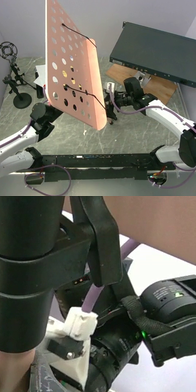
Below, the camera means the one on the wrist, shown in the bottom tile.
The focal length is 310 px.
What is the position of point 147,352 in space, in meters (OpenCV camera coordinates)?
(0.113, 0.140, 0.776)

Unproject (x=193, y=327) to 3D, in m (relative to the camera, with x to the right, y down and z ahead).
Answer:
(0.080, 0.030, 0.294)

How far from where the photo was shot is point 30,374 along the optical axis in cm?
10.4

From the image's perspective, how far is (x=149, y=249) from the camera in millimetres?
722

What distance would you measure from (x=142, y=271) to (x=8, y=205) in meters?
0.67

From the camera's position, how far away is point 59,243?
9.6cm

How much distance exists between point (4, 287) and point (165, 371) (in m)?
0.73

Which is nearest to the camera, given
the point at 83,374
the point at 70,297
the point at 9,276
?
the point at 9,276

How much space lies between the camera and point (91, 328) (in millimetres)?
216

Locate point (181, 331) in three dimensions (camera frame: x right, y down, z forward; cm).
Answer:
(7.1, 3.3, 29.3)

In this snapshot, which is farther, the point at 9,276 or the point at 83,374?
the point at 83,374

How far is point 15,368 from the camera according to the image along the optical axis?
0.366 ft

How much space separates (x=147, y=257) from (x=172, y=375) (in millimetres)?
282

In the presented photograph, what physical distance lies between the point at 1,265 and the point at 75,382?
0.16 m

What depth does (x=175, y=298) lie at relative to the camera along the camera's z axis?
313 mm

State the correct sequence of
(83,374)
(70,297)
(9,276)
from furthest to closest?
(70,297)
(83,374)
(9,276)

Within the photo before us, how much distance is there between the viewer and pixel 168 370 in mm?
772

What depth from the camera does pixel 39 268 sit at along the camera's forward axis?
9.0 centimetres

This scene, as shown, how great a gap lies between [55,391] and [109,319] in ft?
0.69

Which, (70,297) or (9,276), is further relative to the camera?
(70,297)

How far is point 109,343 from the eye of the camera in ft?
0.97

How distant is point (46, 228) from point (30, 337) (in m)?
0.04
